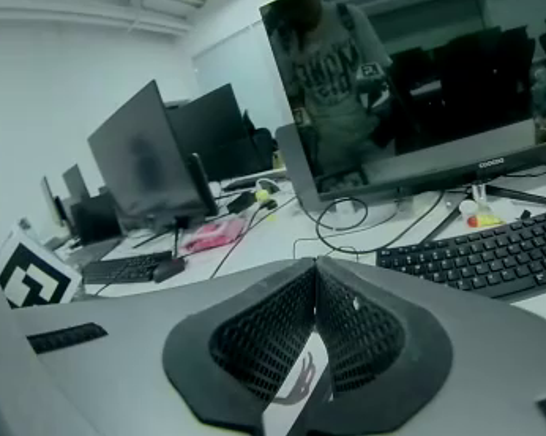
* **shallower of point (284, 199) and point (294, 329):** point (294, 329)
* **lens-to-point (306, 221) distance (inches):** 24.5
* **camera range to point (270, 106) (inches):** 120.8
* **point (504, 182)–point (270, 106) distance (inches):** 123.7
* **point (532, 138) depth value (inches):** 9.0
